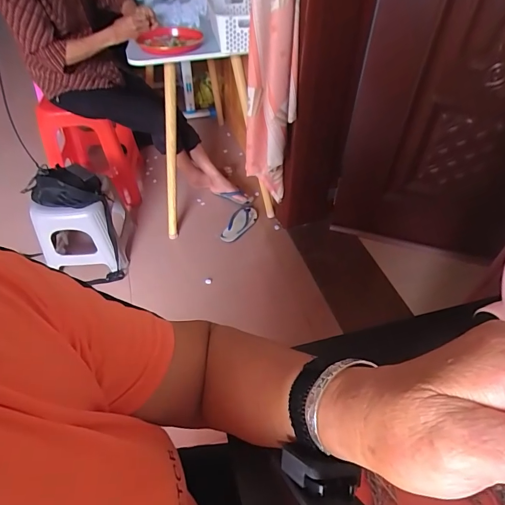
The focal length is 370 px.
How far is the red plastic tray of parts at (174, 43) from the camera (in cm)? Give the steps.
Edges: (136, 40), (203, 40)
True span ≈ 21.6 cm
Span in pixels = 203 - 136 = 67 px
Depth = focal length × true span / span in pixels = 370 × 21.6 / 67 = 119.3 cm
